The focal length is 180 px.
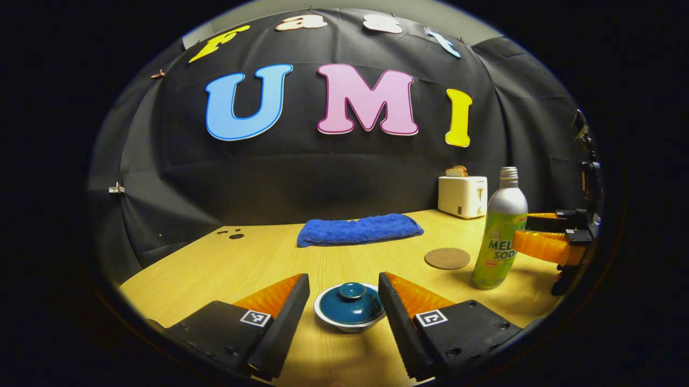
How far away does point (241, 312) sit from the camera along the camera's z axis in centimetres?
6.4

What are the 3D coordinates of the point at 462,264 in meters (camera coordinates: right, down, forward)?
(0.200, 0.123, 0.217)

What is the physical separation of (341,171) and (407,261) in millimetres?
363

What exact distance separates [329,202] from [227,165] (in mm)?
381

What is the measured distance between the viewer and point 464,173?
0.503 m

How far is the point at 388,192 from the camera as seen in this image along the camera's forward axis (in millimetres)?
570

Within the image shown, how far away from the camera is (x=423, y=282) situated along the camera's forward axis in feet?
0.653

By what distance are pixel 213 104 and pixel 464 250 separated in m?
0.884

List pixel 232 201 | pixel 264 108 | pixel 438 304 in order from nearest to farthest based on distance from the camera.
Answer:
pixel 438 304 < pixel 264 108 < pixel 232 201

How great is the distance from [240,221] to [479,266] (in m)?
0.683

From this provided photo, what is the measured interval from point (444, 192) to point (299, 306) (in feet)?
2.067

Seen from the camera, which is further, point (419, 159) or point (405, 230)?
point (419, 159)

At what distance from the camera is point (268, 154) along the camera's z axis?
1.606 feet

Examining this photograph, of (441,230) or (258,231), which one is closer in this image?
(441,230)

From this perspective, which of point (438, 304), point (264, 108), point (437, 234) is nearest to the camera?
point (438, 304)

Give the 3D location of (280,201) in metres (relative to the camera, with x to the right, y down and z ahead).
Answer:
(-0.204, 0.008, 0.545)

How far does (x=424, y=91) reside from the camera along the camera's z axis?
472 mm

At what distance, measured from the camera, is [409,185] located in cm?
57.0

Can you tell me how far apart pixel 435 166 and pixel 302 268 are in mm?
568

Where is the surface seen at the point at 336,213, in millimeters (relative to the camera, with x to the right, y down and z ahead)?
(-20, 55, 571)

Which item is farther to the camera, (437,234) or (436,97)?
(436,97)

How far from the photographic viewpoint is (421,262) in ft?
0.856

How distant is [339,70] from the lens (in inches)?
17.27
